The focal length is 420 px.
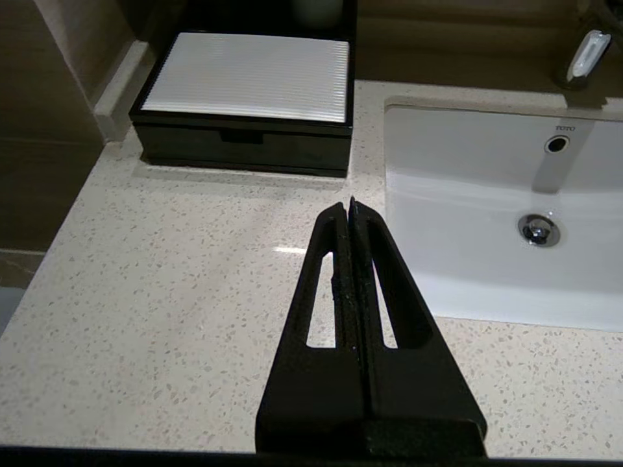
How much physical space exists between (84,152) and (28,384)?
0.273 metres

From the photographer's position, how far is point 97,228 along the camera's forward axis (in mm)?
407

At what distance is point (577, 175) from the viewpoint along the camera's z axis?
1.978 ft

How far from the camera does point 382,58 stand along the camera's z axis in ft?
1.884

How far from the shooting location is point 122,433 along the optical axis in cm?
30.3

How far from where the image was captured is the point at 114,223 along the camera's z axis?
16.20 inches

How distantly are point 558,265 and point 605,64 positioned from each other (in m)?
0.281

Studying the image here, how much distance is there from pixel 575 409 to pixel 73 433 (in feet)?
1.228

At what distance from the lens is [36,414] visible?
1.020 ft

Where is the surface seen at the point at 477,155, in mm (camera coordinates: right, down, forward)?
(232, -109, 587)

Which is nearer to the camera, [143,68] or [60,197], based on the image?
[143,68]

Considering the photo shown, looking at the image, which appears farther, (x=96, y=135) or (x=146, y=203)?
(x=96, y=135)

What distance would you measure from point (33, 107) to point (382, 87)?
1.315 feet

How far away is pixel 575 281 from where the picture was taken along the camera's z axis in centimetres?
54.3

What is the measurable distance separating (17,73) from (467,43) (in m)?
0.535

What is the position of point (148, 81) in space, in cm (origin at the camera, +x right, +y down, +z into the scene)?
(-16.6, -15.5, 43.0)

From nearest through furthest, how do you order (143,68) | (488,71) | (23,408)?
(23,408)
(143,68)
(488,71)

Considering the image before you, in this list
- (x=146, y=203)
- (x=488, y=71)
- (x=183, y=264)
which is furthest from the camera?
(x=488, y=71)

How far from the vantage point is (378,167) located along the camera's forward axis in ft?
1.517

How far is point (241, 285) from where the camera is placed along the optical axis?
0.374m

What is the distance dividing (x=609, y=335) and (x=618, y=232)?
1.017 feet

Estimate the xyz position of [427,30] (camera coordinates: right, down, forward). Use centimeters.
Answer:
(15.7, -27.7, 57.3)

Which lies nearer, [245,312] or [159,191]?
[245,312]
